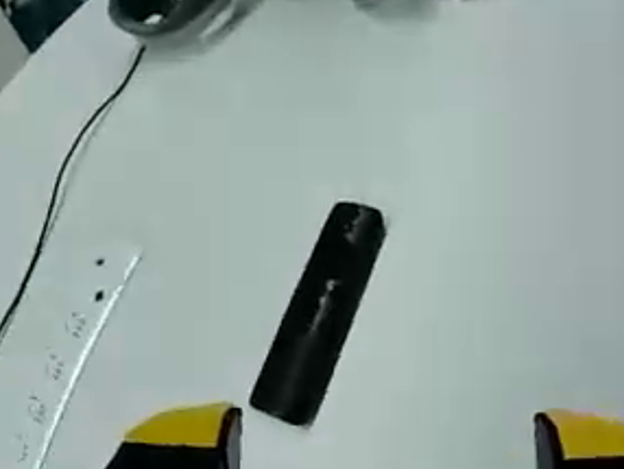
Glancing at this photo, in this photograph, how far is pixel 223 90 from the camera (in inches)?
17.78

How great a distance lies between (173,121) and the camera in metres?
0.450

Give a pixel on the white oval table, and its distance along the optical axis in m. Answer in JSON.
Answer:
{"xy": [590, 193], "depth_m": 0.272}

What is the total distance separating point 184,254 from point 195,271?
0.021 metres

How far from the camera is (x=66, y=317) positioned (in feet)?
1.186

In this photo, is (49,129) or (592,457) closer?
(592,457)

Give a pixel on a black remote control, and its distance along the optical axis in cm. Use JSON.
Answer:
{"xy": [321, 310], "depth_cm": 28.3}

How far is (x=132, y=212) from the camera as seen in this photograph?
0.400 m

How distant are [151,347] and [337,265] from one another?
152 mm

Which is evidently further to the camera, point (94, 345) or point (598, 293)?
point (94, 345)

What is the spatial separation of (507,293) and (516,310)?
0.042 feet

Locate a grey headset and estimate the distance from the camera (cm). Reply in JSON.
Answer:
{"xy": [169, 5], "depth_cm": 53.5}

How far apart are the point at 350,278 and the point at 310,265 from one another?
28 mm

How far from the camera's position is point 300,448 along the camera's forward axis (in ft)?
0.833

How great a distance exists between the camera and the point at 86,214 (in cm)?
42.0

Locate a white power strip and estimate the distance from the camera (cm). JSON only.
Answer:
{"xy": [64, 354], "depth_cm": 34.3}

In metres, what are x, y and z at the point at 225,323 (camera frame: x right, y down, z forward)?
(-0.060, 0.062, 0.312)

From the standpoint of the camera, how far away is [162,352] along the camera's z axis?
31.6 centimetres

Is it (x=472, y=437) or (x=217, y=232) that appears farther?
(x=217, y=232)

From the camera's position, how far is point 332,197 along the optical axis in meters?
0.338

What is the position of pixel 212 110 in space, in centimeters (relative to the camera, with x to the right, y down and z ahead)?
(-10.1, -12.0, 43.9)
